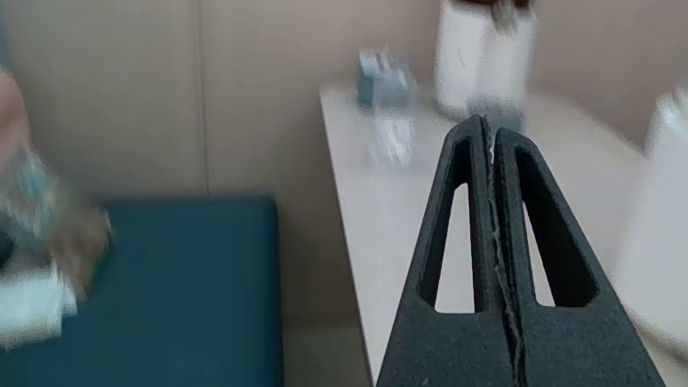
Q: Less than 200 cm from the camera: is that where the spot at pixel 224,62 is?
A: yes
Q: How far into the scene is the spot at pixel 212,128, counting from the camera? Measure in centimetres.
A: Approximately 143.8 cm.
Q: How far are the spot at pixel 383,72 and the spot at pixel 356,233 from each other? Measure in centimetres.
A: Just about 55.5 cm.
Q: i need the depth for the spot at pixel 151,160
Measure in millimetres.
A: Estimated at 1449 mm.
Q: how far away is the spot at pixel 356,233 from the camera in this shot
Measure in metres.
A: Somewhere near 0.777 m.
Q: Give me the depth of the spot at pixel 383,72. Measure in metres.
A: About 1.231 m from the camera.
